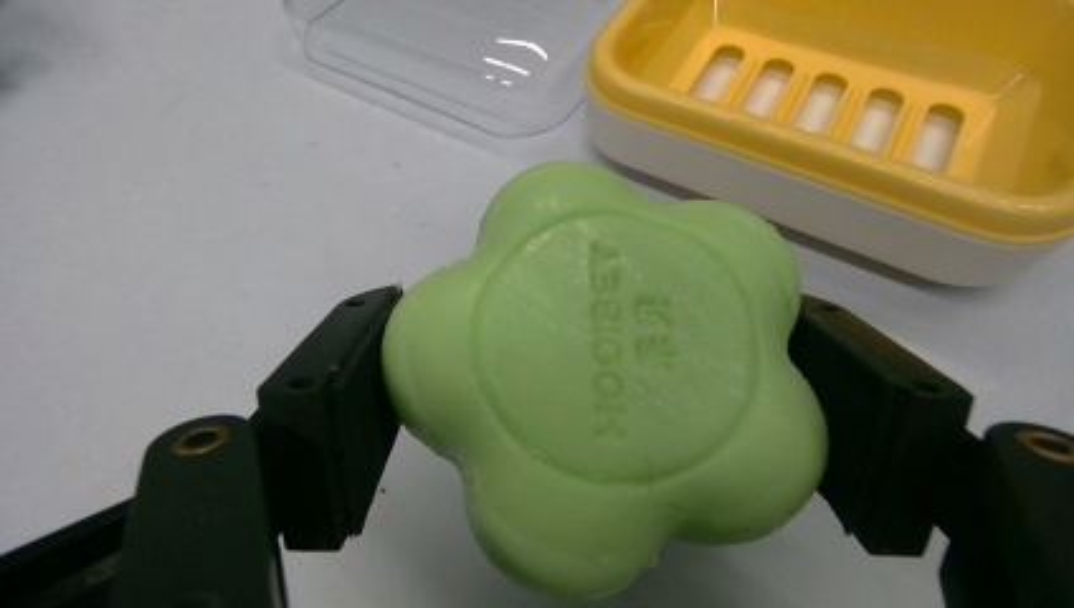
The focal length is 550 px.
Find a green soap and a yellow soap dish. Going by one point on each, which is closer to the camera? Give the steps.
Green soap: pixel (591, 373), depth ~ 6.7 cm
Yellow soap dish: pixel (867, 117), depth ~ 17.5 cm
Compare the depths: 6.7 < 17.5
Closer: green soap
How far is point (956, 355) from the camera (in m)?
0.141
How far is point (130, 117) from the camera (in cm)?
21.8
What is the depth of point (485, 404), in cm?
6.6
